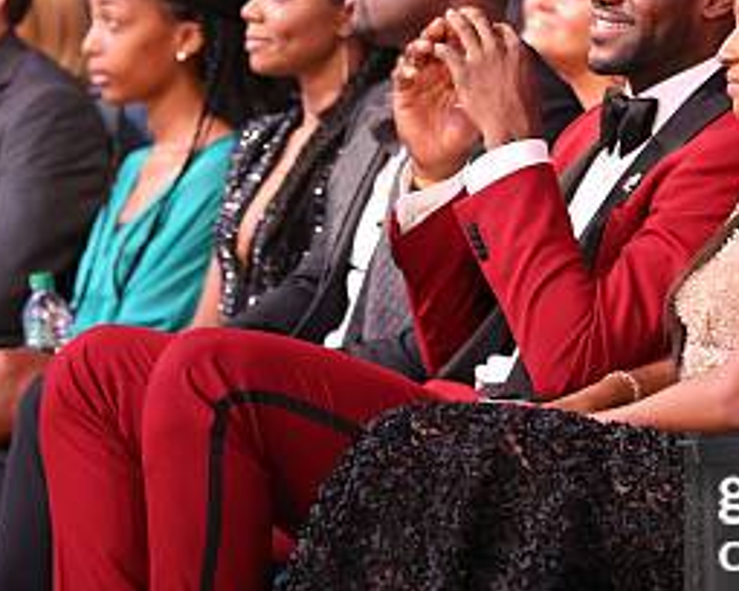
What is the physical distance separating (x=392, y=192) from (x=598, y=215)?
3.50 feet

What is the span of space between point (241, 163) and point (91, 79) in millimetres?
873

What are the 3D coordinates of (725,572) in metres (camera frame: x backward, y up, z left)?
(-9.36, -0.35, -0.46)

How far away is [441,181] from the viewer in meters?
11.5

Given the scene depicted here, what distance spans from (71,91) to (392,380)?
3.72 meters

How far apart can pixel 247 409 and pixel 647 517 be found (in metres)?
0.77

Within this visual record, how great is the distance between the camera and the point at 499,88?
10.7 meters

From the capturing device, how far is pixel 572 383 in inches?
409

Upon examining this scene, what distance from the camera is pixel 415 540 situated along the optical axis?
31.6 feet

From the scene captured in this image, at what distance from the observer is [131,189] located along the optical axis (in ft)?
44.0

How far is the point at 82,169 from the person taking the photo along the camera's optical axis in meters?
13.9

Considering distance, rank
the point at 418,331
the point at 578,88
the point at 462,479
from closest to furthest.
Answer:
the point at 462,479, the point at 418,331, the point at 578,88

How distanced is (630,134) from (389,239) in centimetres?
42

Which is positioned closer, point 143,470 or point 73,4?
point 143,470

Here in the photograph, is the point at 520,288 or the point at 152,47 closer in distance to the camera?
the point at 520,288

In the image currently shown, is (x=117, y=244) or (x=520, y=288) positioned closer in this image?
(x=520, y=288)

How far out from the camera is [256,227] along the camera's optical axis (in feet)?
41.4

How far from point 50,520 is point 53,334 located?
2.32m

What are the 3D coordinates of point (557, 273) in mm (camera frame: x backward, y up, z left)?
(-10333, 31, -266)

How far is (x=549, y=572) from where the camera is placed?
31.4ft

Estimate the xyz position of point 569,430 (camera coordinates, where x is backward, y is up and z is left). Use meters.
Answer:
(-9.68, -0.18, -0.26)

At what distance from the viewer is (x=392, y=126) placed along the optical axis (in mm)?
12228

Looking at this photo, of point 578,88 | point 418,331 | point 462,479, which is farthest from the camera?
point 578,88
